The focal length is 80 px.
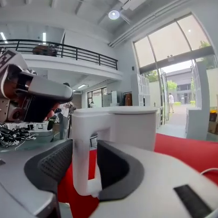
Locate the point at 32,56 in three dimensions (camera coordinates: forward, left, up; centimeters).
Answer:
(142.5, 227.6, 161.5)

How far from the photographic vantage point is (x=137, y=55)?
3.548 m

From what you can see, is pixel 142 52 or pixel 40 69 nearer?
pixel 40 69

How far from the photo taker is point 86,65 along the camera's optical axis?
2.733 meters

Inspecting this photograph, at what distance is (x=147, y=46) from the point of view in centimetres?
310.7

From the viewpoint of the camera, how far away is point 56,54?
2.199 meters

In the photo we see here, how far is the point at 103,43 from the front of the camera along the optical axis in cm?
351.2

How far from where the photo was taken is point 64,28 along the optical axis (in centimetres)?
212.3

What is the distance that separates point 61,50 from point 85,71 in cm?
145.2

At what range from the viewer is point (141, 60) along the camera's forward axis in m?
3.515

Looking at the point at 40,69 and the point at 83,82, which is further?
the point at 83,82

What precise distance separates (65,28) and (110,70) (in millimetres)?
2941

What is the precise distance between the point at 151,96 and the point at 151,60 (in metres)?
1.608

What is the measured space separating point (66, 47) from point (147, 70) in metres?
3.676

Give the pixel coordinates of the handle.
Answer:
(80, 160)

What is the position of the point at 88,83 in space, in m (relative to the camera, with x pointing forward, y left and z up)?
(4.661, 1.246, 1.584)

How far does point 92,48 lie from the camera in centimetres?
311.6
